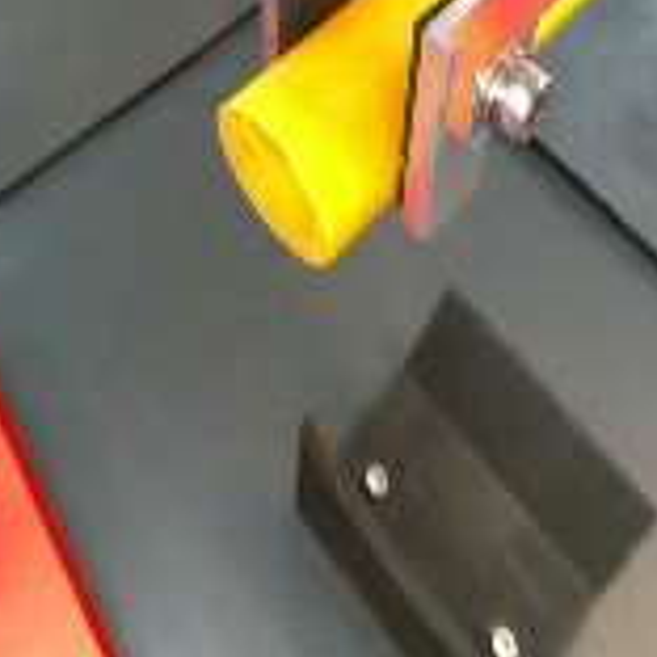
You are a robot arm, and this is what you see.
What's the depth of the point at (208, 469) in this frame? Approx. 321 millimeters.
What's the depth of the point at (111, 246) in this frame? Approx. 362 millimeters.
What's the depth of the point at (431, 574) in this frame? Approx. 303 millimeters.
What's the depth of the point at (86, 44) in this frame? Approx. 374 millimeters.
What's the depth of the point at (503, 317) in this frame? Approx. 364 millimeters.
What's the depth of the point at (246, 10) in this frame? Approx. 427 millimeters.
